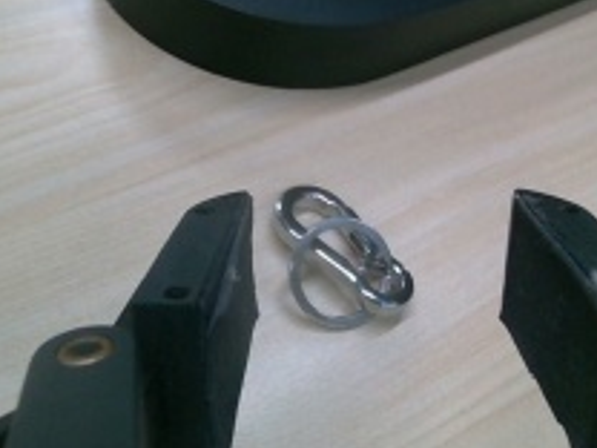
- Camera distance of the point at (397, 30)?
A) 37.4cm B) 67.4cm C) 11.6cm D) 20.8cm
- D)
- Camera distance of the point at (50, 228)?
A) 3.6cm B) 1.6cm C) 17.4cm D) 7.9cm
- C)
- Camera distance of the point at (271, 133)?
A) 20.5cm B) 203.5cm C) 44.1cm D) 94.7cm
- A)
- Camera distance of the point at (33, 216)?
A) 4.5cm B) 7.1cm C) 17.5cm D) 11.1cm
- C)
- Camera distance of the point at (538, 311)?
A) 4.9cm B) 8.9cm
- B)
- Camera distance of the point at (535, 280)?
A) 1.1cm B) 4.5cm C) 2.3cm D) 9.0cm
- D)
